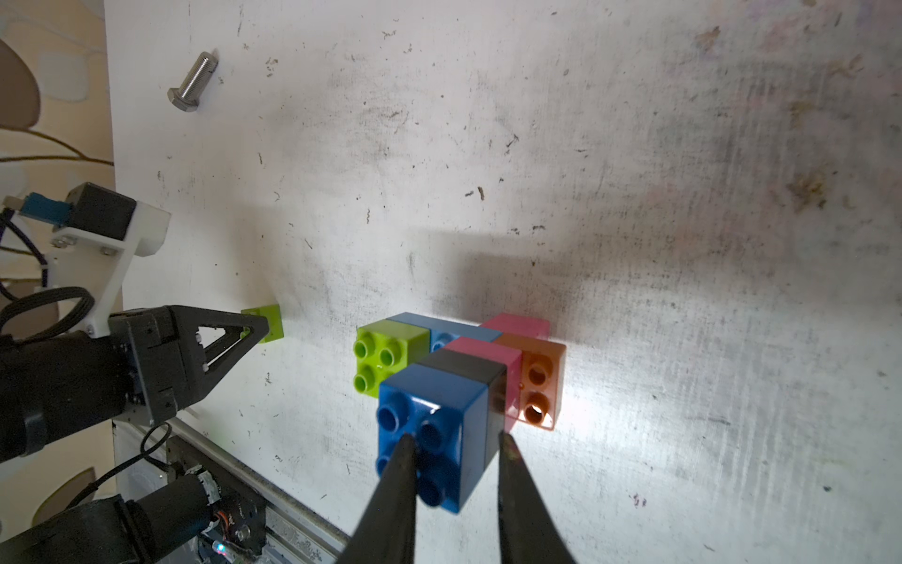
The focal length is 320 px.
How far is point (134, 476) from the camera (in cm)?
49.6
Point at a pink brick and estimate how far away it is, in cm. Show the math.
Location: (533, 327)
Edge pixels: (490, 319), (549, 330)
Size in pixels = √((549 − 490)² + (330 − 319)²) = 60 px
True size ≈ 3.5 cm
Distance = focal length × true size ÷ size in pixels = 320 × 3.5 ÷ 60 = 18.7 cm
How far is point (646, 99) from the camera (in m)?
0.163
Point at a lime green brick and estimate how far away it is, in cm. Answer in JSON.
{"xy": [390, 345], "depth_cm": 16.2}
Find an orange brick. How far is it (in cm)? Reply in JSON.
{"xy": [543, 353], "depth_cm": 14.4}
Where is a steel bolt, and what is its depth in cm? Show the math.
Location: (186, 95)
Edge pixels: (178, 108), (204, 52)
Size in pixels = √((204 − 178)² + (108 − 52)²) = 62 px
True size ≈ 6.5 cm
Distance = focal length × true size ÷ size in pixels = 320 × 6.5 ÷ 62 = 33.5 cm
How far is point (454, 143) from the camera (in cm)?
21.2
